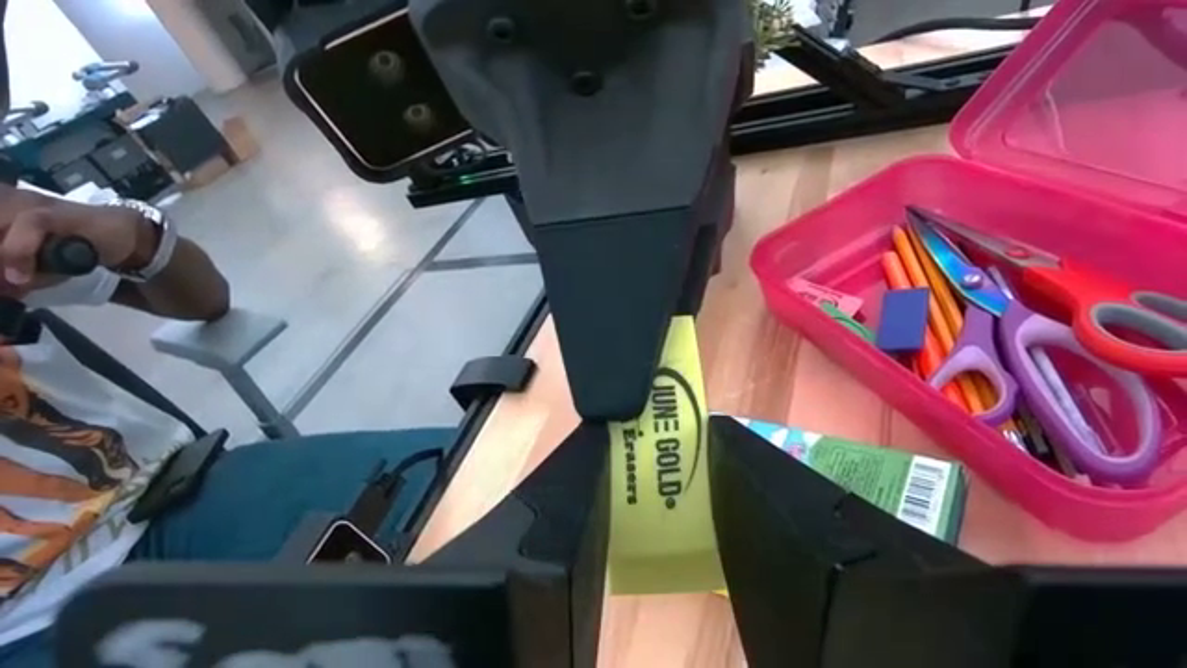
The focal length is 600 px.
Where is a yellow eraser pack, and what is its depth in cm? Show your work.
Pixel: (657, 464)
Edge pixels: (665, 338), (665, 592)
Apparent size = 592 - 338 = 254 px
True size ~ 4.4 cm
Depth = focal length * true size / apparent size = 600 * 4.4 / 254 = 10.4 cm
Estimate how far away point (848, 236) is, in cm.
36.6
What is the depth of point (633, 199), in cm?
10.9
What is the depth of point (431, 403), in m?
1.814
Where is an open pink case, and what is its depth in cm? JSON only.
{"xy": [1113, 223], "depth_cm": 27.8}
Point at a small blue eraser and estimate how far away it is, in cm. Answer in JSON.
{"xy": [904, 320], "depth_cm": 29.5}
